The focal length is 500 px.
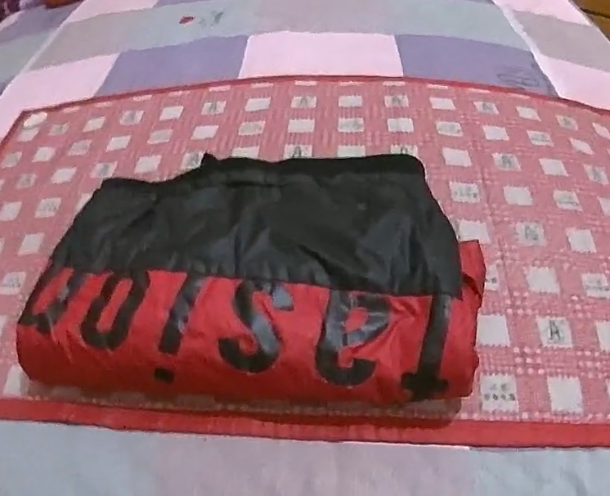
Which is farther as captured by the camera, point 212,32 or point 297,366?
point 212,32

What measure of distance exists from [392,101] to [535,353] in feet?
1.74

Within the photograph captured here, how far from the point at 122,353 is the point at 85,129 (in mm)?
597

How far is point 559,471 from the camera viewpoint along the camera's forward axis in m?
0.43

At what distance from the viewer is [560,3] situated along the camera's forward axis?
1.36 meters

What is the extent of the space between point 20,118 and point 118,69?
242 millimetres

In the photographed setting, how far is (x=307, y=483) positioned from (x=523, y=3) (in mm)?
1473

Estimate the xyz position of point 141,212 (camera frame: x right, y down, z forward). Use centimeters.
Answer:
(-19.4, -4.9, 58.4)

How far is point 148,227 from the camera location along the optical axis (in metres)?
0.56

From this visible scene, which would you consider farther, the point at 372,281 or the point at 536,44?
the point at 536,44

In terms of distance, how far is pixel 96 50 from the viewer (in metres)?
1.16

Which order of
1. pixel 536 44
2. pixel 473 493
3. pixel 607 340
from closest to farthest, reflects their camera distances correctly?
pixel 473 493
pixel 607 340
pixel 536 44

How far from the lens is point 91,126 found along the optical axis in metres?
0.90

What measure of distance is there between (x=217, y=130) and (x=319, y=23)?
0.48 m

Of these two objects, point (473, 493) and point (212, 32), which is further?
point (212, 32)

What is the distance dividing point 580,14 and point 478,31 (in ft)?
1.79

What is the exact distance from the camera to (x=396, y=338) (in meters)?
0.45

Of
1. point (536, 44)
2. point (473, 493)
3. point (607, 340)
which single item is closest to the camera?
point (473, 493)

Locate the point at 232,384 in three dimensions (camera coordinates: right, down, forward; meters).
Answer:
(-0.070, 0.128, 0.463)

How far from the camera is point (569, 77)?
99.6 cm

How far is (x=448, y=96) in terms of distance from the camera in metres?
0.89

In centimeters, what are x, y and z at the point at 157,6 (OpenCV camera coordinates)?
(-41.7, -73.1, 131.5)

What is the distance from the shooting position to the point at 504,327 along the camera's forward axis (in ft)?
1.80
